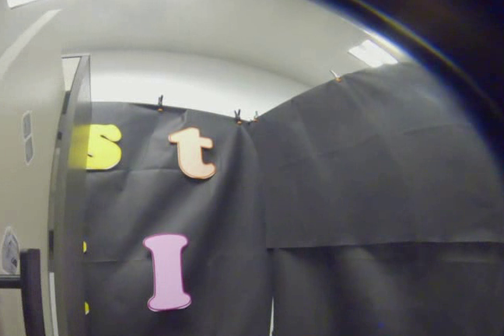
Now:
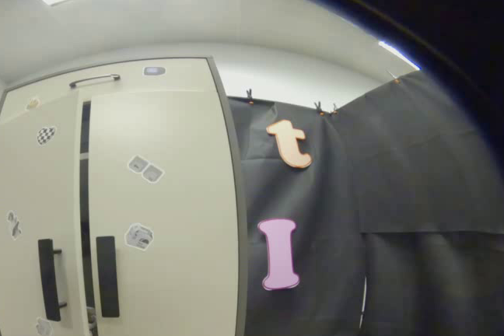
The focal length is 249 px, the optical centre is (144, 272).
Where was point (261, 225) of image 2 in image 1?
[147, 242]
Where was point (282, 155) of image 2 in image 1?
[181, 165]
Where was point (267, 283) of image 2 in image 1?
[153, 304]
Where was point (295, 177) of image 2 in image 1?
[193, 189]
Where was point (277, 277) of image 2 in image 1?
[164, 297]
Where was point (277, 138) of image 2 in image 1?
[178, 147]
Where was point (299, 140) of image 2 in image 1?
[204, 149]
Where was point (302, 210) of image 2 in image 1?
[197, 224]
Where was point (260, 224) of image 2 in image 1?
[146, 240]
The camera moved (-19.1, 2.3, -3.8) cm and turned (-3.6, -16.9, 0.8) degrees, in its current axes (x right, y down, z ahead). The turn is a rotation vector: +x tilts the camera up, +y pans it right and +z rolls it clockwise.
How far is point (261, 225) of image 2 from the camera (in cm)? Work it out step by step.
In image 1: (147, 242)
Lens distortion: too large to triangulate
Depth ≈ 89.7 cm
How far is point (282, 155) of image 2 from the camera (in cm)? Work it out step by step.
In image 1: (181, 165)
Lens distortion: too large to triangulate
Depth ≈ 82.4 cm
